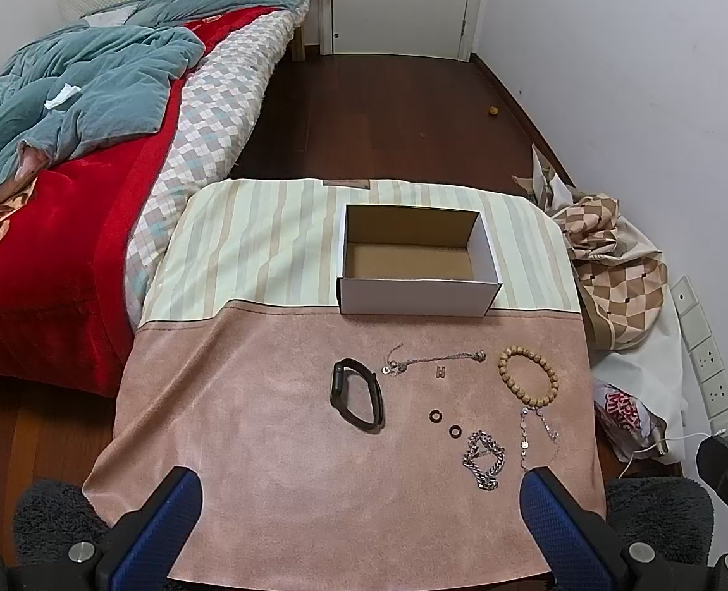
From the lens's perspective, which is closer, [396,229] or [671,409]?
[396,229]

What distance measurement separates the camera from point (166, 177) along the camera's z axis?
1.898ft

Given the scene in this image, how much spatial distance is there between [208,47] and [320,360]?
113.2cm

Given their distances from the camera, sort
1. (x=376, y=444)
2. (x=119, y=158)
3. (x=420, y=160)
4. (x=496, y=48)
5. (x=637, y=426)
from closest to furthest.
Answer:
(x=376, y=444)
(x=119, y=158)
(x=637, y=426)
(x=420, y=160)
(x=496, y=48)

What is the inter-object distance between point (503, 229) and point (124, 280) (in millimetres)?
554

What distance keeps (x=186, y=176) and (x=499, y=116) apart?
63.81 inches

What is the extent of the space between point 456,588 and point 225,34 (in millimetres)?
1555

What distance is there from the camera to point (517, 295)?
491 millimetres

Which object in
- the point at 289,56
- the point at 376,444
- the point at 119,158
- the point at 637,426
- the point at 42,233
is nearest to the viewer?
the point at 376,444

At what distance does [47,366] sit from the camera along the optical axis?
0.562 m

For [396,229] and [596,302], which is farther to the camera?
[596,302]

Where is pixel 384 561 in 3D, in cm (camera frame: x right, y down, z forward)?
(2.1, 24.8, 30.3)

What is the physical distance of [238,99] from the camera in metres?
0.798

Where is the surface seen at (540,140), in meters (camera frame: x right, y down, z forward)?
(0.763, -0.709, 1.487)

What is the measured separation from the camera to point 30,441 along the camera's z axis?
71.7 centimetres

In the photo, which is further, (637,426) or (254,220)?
(637,426)

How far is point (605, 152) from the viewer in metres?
1.049

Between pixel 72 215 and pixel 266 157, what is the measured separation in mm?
994

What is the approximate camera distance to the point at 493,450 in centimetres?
36.9

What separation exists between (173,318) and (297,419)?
20.9cm

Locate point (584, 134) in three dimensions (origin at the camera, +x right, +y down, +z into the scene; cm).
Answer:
(78.5, -61.6, 115.9)

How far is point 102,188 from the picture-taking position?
52.8 centimetres

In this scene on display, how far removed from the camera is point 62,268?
44.6 centimetres
